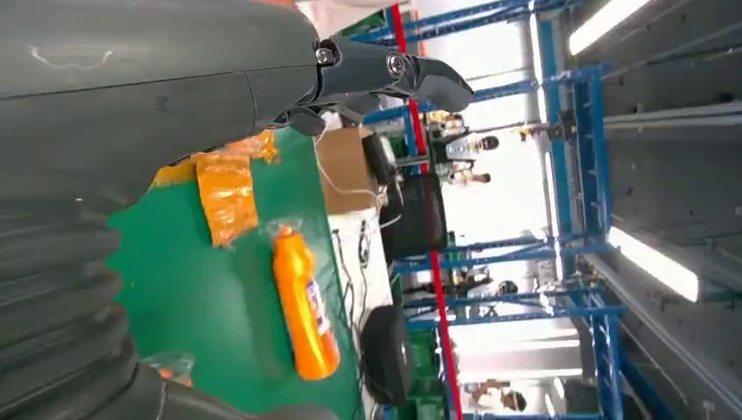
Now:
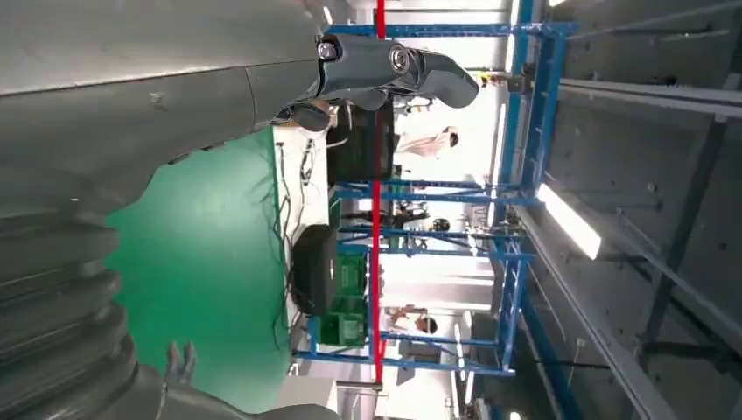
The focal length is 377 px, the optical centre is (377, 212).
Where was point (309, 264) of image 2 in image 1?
[379, 350]
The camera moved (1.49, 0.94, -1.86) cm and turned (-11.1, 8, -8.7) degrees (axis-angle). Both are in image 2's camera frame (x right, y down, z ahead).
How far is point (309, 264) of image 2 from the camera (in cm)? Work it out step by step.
Match in image 1: (379, 350)
Lens distortion: small
Without the rotation = (379, 350) rotated by (11.1, -8, 8.7) degrees = (312, 268)
Disparity in y = 268 - 264 = 4 px, too small to triangulate
Depth by eye ~ 111.9 cm
